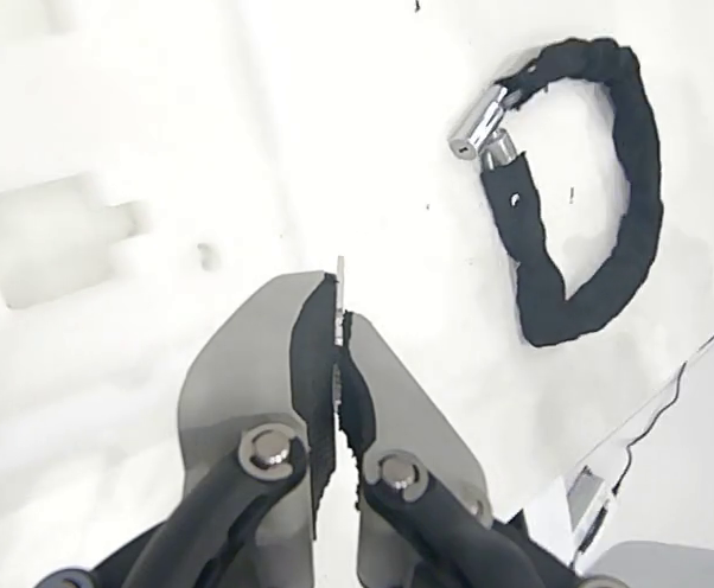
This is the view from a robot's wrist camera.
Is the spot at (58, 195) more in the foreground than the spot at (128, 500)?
Yes
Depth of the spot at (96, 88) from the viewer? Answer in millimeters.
Roughly 200 mm
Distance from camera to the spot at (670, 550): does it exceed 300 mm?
Yes
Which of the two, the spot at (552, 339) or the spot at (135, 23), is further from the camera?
The spot at (552, 339)
